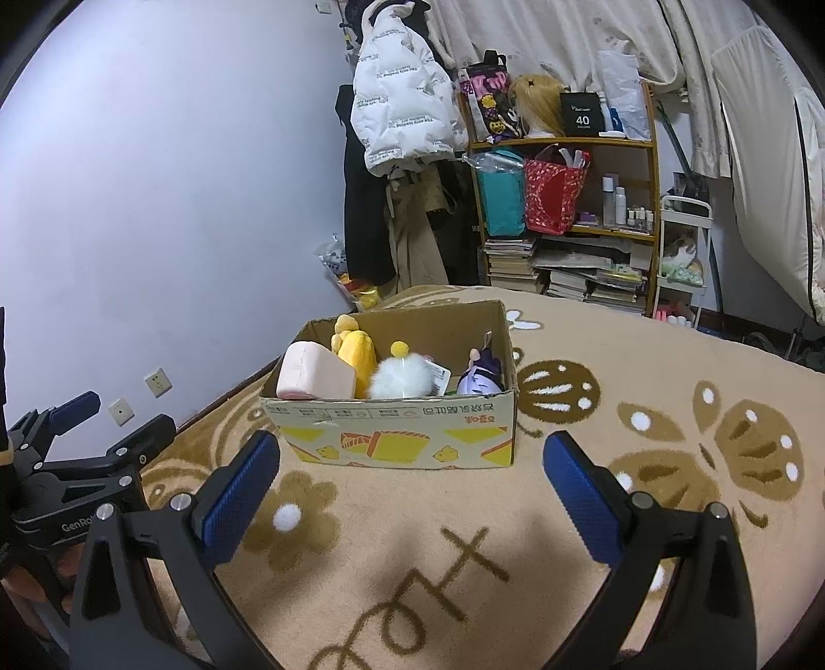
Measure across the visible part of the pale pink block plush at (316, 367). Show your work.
Real size ≈ 5.1 cm
Edge pixels: (316, 342), (316, 399)
Apparent size = 399 - 342 = 57 px
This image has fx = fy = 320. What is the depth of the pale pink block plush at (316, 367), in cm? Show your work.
Depth = focal length × real size / apparent size = 320 × 5.1 / 57 = 28.6 cm
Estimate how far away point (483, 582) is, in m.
0.199
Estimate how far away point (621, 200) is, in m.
0.879
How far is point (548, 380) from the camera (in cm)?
37.6
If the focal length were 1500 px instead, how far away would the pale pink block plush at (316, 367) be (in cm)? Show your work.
Depth = focal length × real size / apparent size = 1500 × 5.1 / 57 = 134.2 cm
